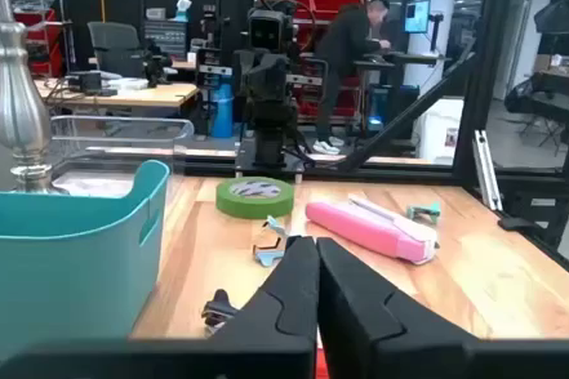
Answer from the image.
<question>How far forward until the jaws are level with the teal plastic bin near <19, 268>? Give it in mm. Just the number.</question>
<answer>133</answer>
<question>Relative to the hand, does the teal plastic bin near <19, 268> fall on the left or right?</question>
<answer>left</answer>
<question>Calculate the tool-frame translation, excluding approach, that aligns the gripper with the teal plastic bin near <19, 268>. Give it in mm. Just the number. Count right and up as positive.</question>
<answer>-176, -84</answer>
